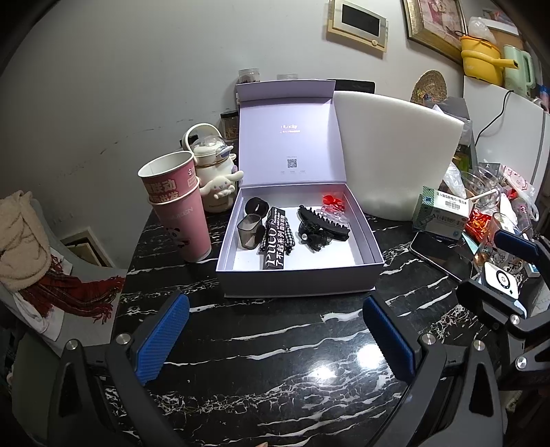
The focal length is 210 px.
For this image, is the pink cups near <181, 213> less than 630 mm away from the camera?

Yep

Which one is more in the foreground, the purple box near <299, 281> or point <335, 116>?

The purple box near <299, 281>

If you measured from the camera, how much farther would point <232, 74> be than point <334, 167> in millimetres? Roughly is fine.

66 mm

What is the depth value of the table near <275, 347> in millimetres? Roughly is fine.

234 mm

Who is nearer to the camera, point <298, 313> or point <218, 360>?

Point <218, 360>

Would you say point <101, 308> lies more than 300 mm from where the camera is?

Yep

